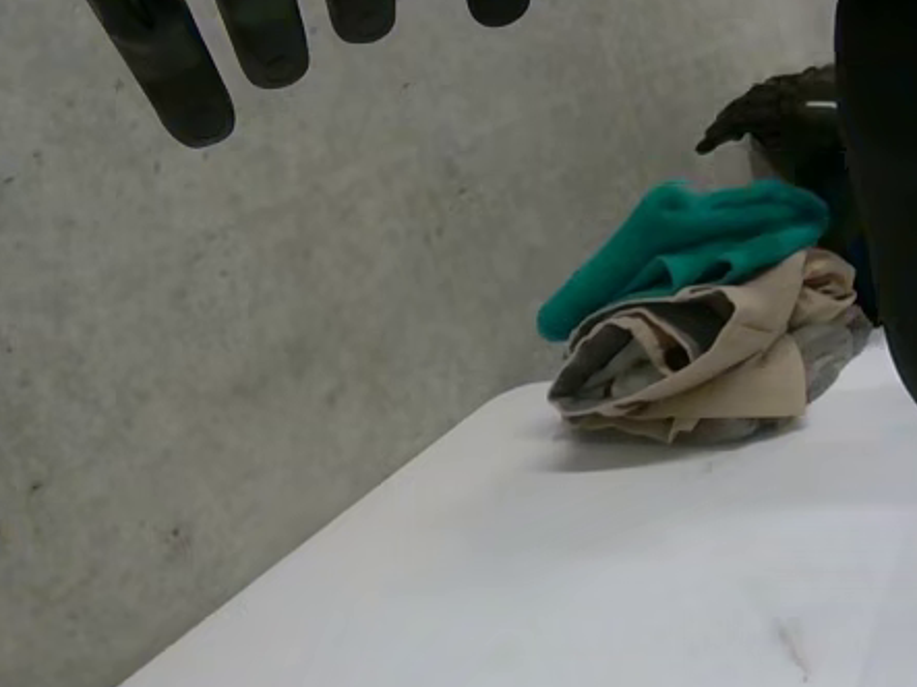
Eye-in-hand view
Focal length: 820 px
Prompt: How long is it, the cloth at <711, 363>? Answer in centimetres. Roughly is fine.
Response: roughly 27 centimeters

